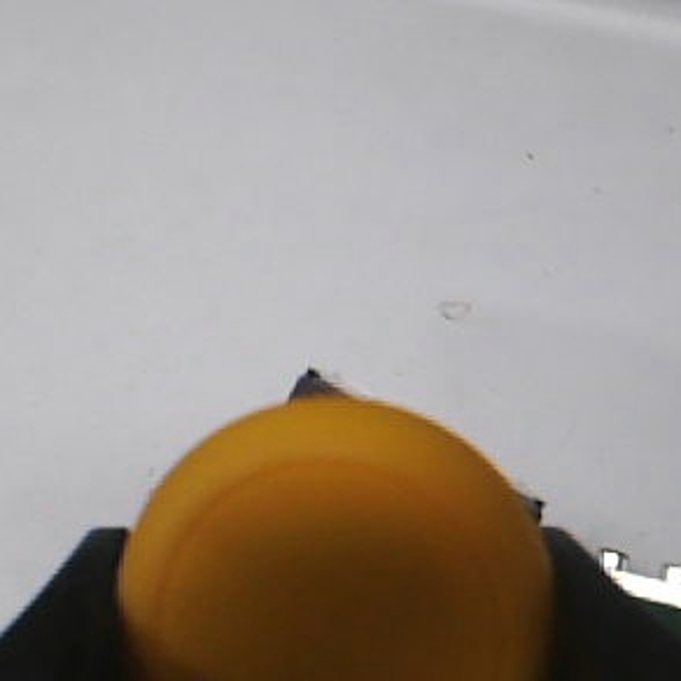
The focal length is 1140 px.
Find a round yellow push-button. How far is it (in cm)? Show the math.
Position in the image: (339, 588)
Endpoints: (127, 628), (549, 628)
Size in pixels = 549 − 127 = 422 px
True size ≈ 3.7 cm
Distance = focal length × true size ÷ size in pixels = 1140 × 3.7 ÷ 422 = 10.0 cm
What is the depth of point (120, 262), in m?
0.366
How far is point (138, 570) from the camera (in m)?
0.103
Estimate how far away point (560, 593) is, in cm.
10.6
